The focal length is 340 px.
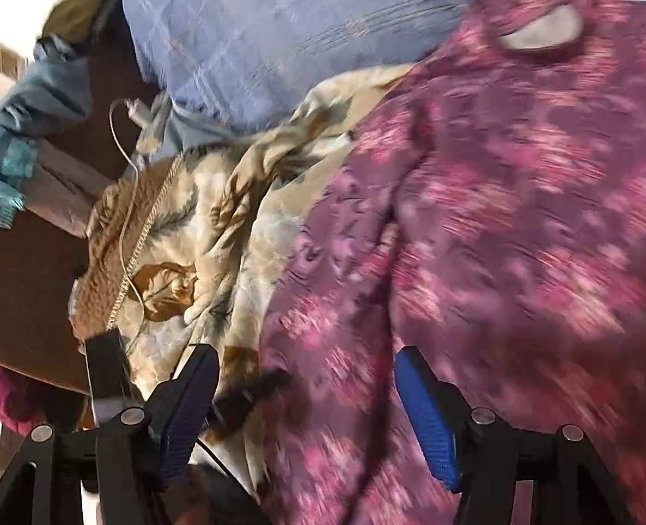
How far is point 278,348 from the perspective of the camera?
0.911ft

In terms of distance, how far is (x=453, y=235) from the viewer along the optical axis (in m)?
0.22

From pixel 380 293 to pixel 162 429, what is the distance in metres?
0.19

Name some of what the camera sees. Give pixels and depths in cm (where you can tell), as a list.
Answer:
- white cable (121, 237)
- garment (542, 216): 18.7 cm

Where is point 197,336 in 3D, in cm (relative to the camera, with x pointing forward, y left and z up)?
(40.9, 16.2, -9.7)

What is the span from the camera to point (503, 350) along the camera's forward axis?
0.578 feet

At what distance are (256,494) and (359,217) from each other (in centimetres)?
28.2

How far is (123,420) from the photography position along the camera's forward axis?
7.1 centimetres

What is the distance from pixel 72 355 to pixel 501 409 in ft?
2.57

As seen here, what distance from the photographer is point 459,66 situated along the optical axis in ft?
0.85

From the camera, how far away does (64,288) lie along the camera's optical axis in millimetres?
558

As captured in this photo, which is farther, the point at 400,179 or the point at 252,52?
the point at 252,52

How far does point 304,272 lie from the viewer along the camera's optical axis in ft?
0.94

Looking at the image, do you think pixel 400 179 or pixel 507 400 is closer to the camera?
pixel 507 400

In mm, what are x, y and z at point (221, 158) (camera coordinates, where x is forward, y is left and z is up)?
(496, 158, 165)

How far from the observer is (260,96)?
0.49m

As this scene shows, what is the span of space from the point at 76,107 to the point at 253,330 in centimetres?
62.7

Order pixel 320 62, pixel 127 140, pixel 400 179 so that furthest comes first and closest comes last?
pixel 127 140 > pixel 320 62 > pixel 400 179
